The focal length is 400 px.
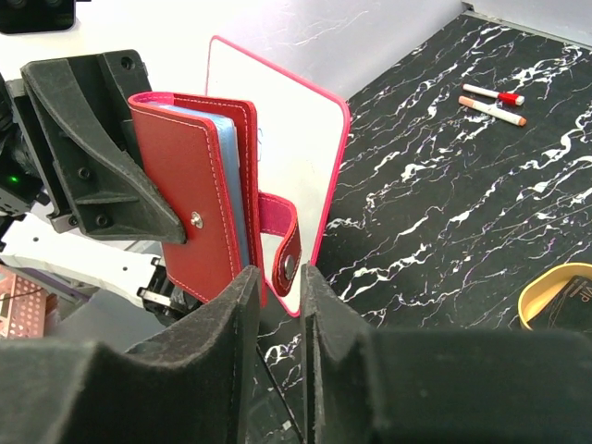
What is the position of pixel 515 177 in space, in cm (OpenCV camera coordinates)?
(31.1, -6.3, 56.2)

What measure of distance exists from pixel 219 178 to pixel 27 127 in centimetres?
13.9

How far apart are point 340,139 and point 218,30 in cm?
40.5

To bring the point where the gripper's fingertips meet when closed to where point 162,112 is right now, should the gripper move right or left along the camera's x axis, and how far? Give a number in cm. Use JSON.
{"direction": "left", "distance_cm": 5.0}

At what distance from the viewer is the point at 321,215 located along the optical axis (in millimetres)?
468

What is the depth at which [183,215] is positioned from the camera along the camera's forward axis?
0.20 metres

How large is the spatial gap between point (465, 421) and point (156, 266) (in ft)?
1.85

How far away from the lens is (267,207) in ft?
0.60

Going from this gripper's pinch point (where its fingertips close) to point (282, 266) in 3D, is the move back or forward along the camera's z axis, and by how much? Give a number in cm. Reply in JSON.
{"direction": "forward", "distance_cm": 4.8}

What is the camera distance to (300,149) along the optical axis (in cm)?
49.1

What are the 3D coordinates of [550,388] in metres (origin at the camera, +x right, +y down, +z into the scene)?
(0.020, 0.013, 0.030)

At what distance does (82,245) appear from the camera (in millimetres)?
538

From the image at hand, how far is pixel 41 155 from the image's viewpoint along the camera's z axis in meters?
0.23

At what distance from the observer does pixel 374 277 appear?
0.57 metres

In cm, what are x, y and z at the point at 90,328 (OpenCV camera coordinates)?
(-39.8, 20.7, 77.1)

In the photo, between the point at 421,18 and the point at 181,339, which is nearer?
the point at 181,339

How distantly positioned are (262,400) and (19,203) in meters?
0.38

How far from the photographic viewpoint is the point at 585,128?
22.00 inches

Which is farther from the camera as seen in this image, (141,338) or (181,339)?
(141,338)

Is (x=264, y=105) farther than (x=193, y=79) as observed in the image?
No

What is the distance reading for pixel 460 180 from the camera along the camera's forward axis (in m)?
0.60

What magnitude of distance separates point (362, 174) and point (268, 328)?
0.30 metres

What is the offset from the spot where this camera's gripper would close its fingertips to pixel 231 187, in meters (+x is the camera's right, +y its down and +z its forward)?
(-0.021, -0.034, 0.021)

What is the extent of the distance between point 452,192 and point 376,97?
296mm

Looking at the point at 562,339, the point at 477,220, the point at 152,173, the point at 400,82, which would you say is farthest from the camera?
the point at 400,82

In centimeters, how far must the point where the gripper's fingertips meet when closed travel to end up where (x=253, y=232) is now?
3.7

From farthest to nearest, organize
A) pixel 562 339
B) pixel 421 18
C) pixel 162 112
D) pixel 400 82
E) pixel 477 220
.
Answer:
pixel 421 18 > pixel 400 82 > pixel 477 220 > pixel 162 112 > pixel 562 339
